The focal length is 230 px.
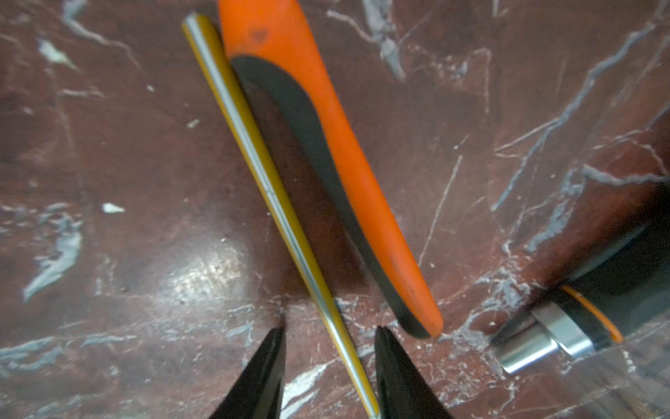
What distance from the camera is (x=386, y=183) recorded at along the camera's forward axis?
0.085m

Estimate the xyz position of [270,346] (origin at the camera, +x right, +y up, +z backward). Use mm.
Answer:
(-20, -45, -81)

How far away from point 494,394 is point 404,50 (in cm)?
18.6

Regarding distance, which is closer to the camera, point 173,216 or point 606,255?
point 173,216

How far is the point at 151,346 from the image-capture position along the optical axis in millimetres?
97

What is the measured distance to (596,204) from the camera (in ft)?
0.337

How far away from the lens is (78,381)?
0.320 ft

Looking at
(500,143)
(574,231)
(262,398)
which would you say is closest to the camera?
(262,398)

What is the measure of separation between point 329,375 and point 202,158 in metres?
0.110

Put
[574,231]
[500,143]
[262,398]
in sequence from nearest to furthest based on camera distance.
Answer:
[262,398] → [500,143] → [574,231]

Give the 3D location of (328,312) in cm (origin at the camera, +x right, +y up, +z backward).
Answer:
(0.0, -4.2, -10.0)

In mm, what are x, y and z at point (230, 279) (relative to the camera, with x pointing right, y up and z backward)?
(-38, -26, -91)

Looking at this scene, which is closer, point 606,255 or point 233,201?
point 233,201

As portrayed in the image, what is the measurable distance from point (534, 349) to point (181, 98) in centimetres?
17.0

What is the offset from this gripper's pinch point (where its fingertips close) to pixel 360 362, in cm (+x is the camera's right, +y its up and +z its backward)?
(1.5, -2.2, -2.2)

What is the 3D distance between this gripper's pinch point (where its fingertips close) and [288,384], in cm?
4.2

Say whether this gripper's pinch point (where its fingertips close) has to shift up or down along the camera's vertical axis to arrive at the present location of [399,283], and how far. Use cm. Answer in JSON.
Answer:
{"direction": "up", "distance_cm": 2.9}

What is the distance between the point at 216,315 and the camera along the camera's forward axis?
0.095 metres

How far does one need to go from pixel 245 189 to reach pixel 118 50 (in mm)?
46

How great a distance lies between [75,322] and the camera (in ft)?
0.288

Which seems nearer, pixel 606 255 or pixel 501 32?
pixel 501 32

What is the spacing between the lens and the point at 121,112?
67 millimetres

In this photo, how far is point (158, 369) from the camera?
10.1 centimetres

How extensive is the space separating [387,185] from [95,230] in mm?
99

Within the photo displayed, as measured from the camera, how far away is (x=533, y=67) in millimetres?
78

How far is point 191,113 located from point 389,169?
0.065 m

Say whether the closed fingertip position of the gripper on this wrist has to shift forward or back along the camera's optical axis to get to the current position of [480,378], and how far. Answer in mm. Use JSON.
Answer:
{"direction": "forward", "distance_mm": 41}
